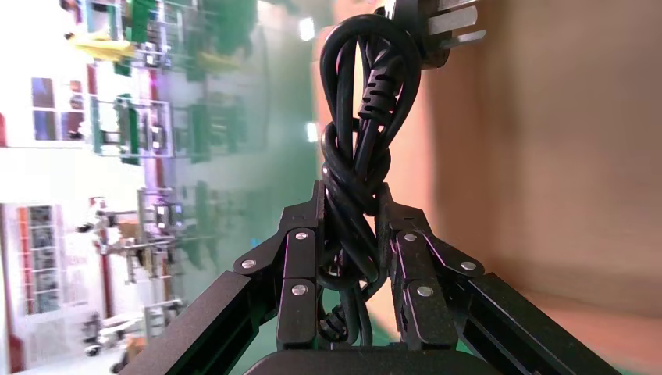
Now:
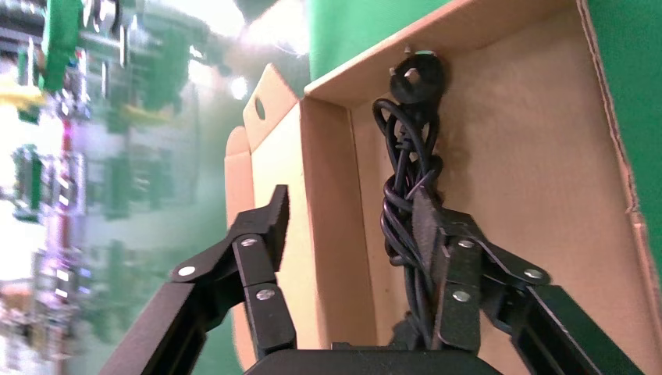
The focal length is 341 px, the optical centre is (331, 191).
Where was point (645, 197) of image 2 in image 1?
out of view
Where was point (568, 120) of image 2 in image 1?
out of view
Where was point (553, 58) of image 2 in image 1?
out of view
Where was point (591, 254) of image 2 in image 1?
out of view
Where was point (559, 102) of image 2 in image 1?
out of view
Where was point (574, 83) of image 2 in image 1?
out of view
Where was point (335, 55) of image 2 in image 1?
out of view
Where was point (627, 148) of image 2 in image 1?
out of view
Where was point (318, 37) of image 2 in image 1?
out of view
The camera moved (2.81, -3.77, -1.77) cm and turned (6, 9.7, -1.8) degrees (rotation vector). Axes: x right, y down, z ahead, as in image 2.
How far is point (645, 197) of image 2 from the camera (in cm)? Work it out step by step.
Same point in image 1: out of view, so can't triangulate
Depth ~ 16.5 cm
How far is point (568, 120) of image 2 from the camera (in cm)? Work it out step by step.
Same point in image 1: out of view, so can't triangulate
Depth ~ 18.8 cm
